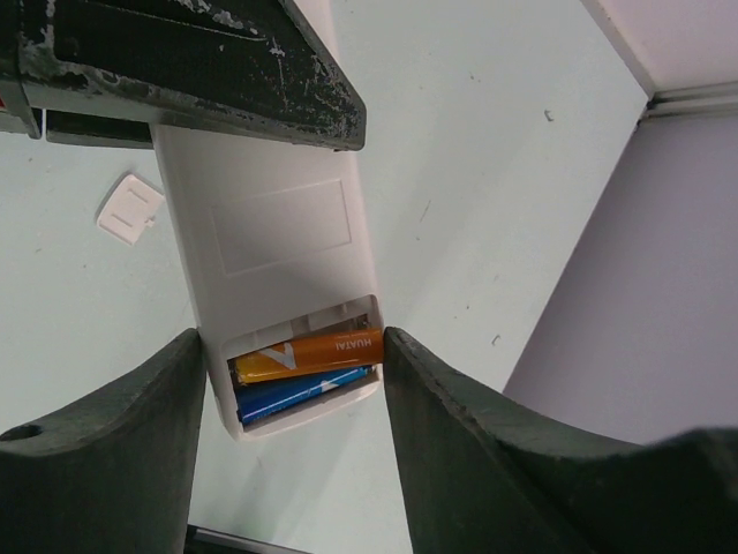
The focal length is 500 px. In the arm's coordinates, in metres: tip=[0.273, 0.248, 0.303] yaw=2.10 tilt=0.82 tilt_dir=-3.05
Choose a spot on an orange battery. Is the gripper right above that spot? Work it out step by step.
Orange battery: at (303, 357)
Going straight down, the gripper lands at: (294, 336)
Gap right in the image ≈ -0.002 m
Gap up in the image ≈ -0.003 m
Image right, in the arm's axes = (cos(yaw), sin(yaw)) = (cos(2.10), sin(2.10)) = (-0.505, 0.863)
Image up, in the arm's axes = (-sin(yaw), cos(yaw)) = (-0.863, -0.505)
Move = gap right · image right + gap up · image up = -0.002 · (-0.505, 0.863) + (-0.003) · (-0.863, -0.505) = (0.004, 0.000) m
New position = tip + move = (0.273, 0.248) + (0.004, 0.000) = (0.277, 0.248) m
Distance to move = √(0.004² + 0.000²) = 0.004 m
Lined up (within 0.02 m)? 0.004 < 0.02, so yes
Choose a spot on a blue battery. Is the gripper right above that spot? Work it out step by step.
Blue battery: at (269, 397)
Going straight down, the gripper lands at: (294, 336)
Gap right in the image ≈ -0.012 m
Gap up in the image ≈ -0.014 m
Image right, in the arm's axes = (cos(yaw), sin(yaw)) = (cos(2.10), sin(2.10)) = (-0.505, 0.863)
Image up, in the arm's axes = (-sin(yaw), cos(yaw)) = (-0.863, -0.505)
Move = gap right · image right + gap up · image up = -0.012 · (-0.505, 0.863) + (-0.014) · (-0.863, -0.505) = (0.018, -0.003) m
New position = tip + move = (0.273, 0.248) + (0.018, -0.003) = (0.291, 0.245) m
Distance to move = √(0.018² + (-0.003)²) = 0.018 m
Lined up (within 0.02 m)? 0.018 < 0.02, so yes
